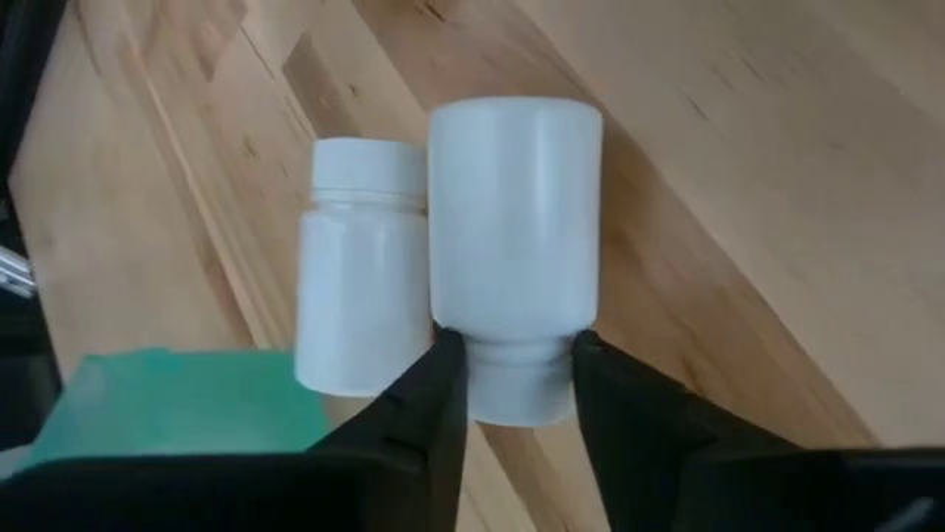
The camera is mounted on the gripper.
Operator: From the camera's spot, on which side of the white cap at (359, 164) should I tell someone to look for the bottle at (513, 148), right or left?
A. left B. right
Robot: B. right
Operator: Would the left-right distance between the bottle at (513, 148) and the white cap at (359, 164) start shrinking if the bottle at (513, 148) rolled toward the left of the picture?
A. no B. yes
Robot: B. yes
